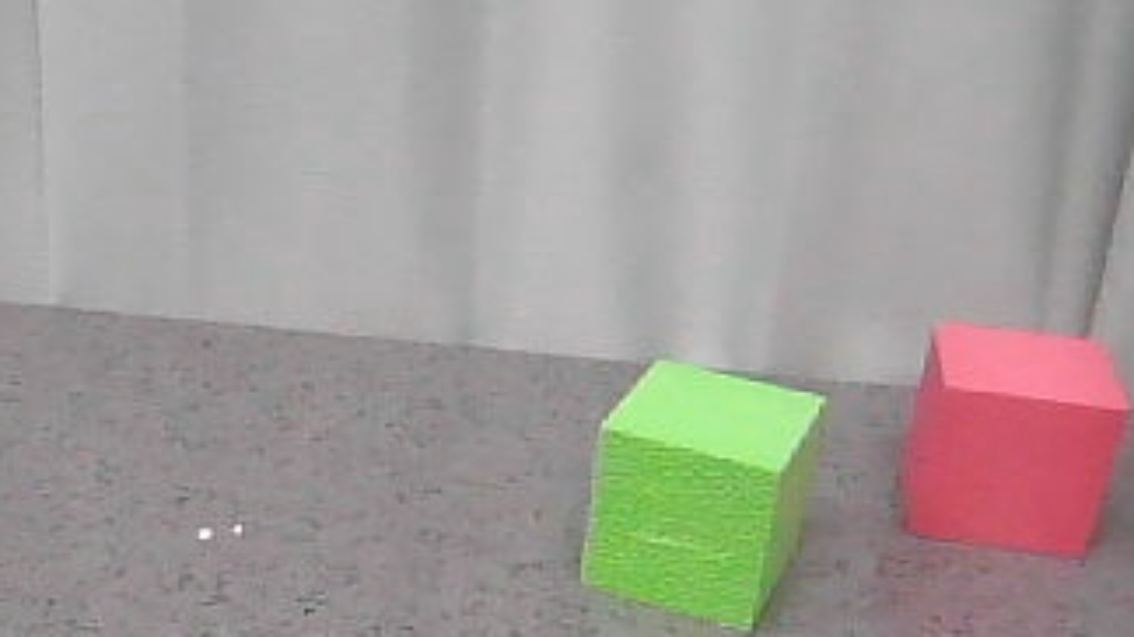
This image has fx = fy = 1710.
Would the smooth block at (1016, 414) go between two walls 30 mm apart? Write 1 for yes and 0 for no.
0
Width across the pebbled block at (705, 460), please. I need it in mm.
70 mm.
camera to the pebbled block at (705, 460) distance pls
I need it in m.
0.534 m.
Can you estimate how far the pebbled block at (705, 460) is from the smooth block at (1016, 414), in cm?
12.7 cm.
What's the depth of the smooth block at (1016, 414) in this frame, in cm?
58.8 cm.
